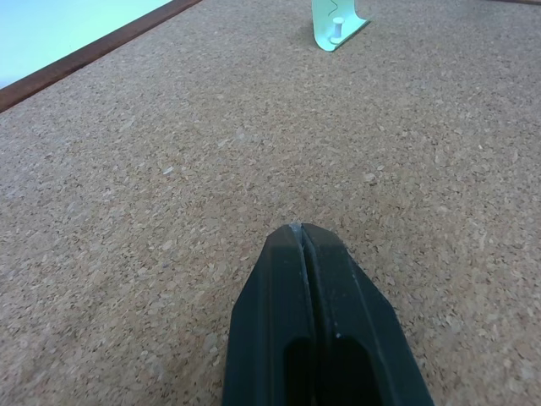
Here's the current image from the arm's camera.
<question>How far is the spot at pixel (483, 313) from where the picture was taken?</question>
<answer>That's 9 cm.</answer>
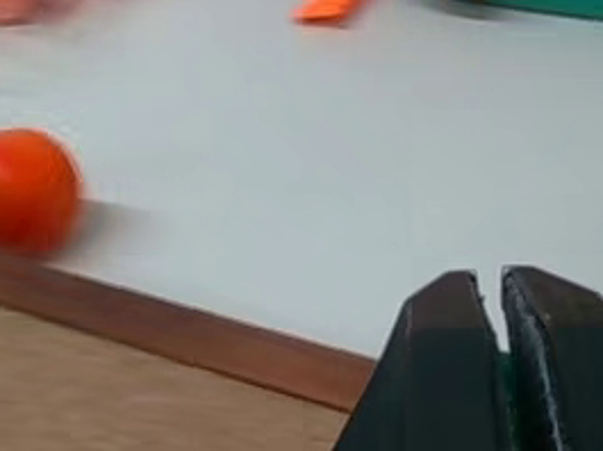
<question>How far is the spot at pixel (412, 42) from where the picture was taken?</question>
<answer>That's 41 cm.</answer>
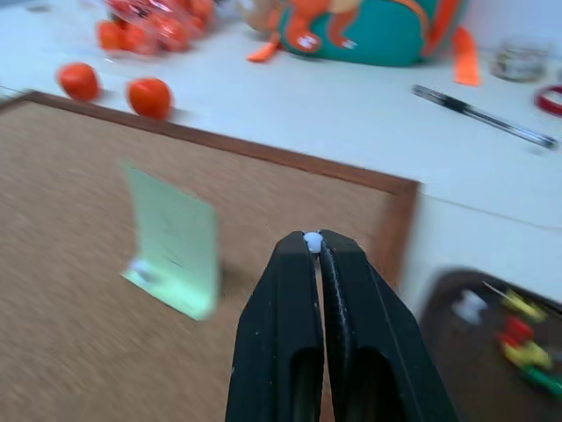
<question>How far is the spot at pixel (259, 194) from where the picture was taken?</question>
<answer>That's 23 cm.</answer>
